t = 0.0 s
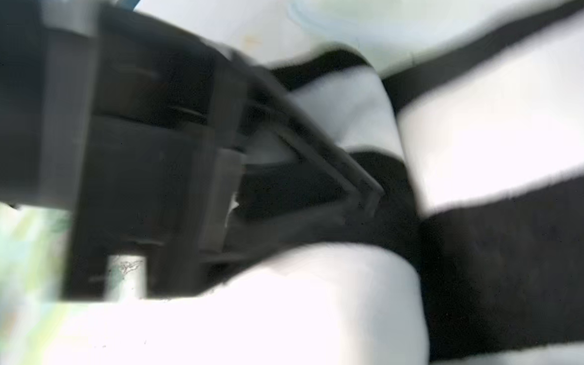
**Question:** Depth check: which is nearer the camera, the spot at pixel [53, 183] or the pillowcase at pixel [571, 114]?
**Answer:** spot at pixel [53, 183]

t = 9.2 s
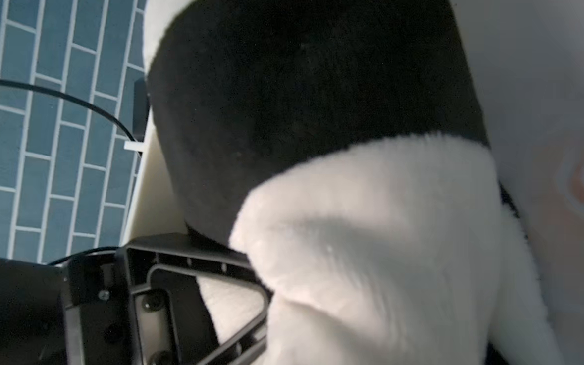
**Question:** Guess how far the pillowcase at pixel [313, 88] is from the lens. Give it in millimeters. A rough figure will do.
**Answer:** 68

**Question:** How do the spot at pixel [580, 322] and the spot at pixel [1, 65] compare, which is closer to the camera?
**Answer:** spot at pixel [580, 322]

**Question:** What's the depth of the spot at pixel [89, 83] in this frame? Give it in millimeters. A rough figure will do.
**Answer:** 656

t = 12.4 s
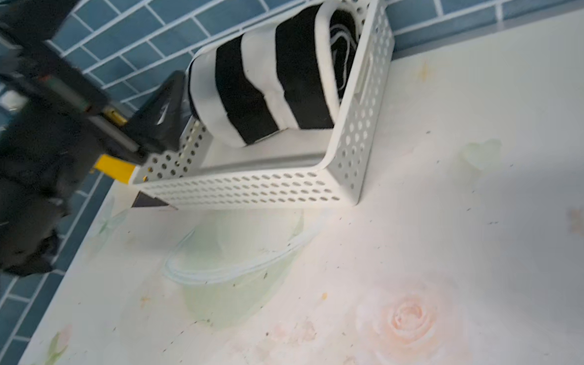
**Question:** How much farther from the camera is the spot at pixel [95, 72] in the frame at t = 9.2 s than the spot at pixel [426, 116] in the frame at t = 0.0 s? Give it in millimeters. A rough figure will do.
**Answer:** 476

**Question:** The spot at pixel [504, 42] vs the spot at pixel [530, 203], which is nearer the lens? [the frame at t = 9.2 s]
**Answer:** spot at pixel [530, 203]

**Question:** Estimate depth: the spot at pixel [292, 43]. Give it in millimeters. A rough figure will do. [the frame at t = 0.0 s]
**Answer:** 298

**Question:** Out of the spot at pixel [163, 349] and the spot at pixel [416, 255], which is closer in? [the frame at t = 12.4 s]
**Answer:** spot at pixel [416, 255]

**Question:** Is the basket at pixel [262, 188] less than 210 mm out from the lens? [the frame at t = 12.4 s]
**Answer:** nope

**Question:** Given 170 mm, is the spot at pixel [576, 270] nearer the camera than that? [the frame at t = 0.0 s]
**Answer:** yep

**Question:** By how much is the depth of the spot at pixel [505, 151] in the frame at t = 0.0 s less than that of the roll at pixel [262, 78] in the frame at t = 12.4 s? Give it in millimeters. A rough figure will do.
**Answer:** 282

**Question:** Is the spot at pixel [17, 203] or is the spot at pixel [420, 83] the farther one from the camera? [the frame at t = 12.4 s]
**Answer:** spot at pixel [420, 83]

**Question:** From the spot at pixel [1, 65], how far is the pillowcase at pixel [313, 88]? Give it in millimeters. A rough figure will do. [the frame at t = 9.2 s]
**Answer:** 740

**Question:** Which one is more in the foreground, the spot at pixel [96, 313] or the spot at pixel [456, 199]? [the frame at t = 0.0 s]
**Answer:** spot at pixel [456, 199]

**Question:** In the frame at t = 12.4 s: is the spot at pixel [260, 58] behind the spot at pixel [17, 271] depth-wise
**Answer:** yep

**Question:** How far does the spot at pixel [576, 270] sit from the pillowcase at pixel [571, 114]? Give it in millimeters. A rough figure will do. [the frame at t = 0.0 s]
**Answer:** 64

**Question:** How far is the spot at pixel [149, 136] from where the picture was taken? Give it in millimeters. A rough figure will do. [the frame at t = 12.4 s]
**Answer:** 307

